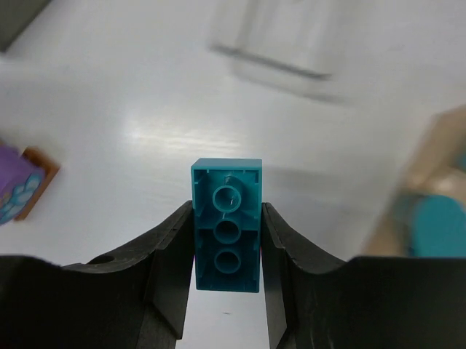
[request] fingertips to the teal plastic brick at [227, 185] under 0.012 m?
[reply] Nope
